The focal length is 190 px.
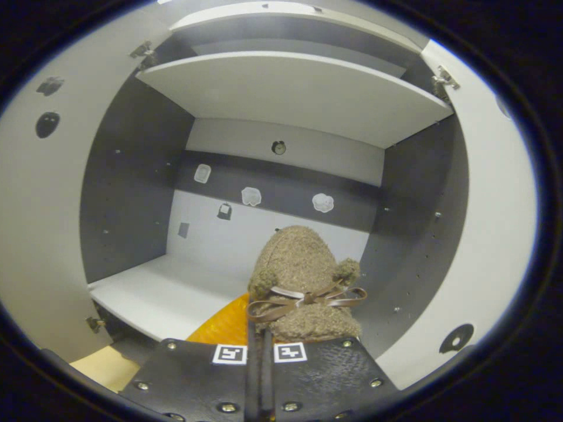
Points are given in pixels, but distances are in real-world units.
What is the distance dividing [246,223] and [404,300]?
1.238 ft

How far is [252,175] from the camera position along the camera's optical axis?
0.43 meters

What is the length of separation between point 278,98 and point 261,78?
0.07 m

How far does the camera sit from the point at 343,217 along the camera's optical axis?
437 mm

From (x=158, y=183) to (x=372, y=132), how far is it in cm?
47.8

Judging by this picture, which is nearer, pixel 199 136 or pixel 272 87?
pixel 272 87

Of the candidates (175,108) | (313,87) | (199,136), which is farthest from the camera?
(199,136)

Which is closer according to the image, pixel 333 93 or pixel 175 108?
pixel 333 93

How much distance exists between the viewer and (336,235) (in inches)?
17.43

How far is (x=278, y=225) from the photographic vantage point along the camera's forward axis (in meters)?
0.45

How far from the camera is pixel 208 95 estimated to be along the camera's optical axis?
279 mm

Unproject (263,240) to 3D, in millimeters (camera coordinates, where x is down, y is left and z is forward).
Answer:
(80, 43, 452)

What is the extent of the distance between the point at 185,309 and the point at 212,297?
78mm

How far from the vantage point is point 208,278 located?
1.346 feet

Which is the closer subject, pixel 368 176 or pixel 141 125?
pixel 141 125

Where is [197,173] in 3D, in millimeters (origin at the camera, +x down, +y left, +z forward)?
(-107, 206, 427)

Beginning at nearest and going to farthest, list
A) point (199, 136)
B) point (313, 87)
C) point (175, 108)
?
point (313, 87)
point (175, 108)
point (199, 136)

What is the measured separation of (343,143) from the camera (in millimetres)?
410

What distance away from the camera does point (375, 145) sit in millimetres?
392

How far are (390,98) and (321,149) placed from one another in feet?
0.78

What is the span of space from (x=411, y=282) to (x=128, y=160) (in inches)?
19.19

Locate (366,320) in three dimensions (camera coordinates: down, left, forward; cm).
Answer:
(21.3, -15.7, 25.6)

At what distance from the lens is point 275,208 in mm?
443
